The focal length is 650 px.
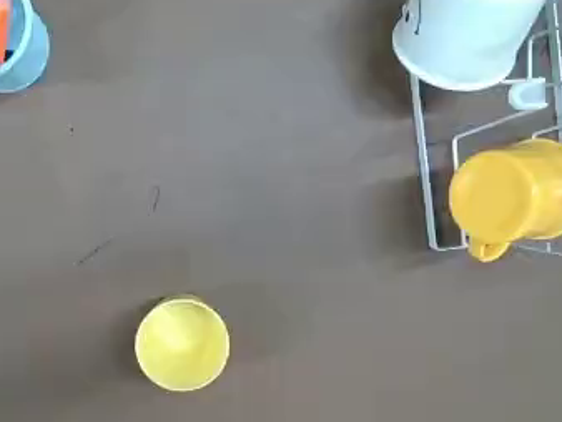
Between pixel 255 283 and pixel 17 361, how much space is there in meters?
0.23

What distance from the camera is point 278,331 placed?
601 mm

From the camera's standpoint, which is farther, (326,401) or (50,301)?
(326,401)

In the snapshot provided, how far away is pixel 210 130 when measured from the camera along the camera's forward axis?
0.58m

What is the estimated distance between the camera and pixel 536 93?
463mm

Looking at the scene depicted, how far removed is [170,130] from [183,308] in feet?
0.52

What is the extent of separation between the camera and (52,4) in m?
0.55

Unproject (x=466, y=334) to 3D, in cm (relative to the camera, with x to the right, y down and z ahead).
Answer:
(17.1, 11.7, 62.8)

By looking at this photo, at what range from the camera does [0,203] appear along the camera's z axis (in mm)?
554

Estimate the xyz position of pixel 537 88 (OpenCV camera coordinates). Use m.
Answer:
(0.169, -0.081, 0.462)

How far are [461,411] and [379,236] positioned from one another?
18.7 centimetres

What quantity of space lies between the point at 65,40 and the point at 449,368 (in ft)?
1.52

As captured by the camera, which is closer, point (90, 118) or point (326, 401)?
point (90, 118)

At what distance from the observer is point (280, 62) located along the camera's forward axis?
586mm

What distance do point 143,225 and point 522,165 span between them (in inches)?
12.23

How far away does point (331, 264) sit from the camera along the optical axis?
0.60m

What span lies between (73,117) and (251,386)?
29.7cm

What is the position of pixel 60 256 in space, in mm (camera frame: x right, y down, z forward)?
(-201, 42, 566)

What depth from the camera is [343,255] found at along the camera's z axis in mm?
606

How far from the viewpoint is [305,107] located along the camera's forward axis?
23.31 inches
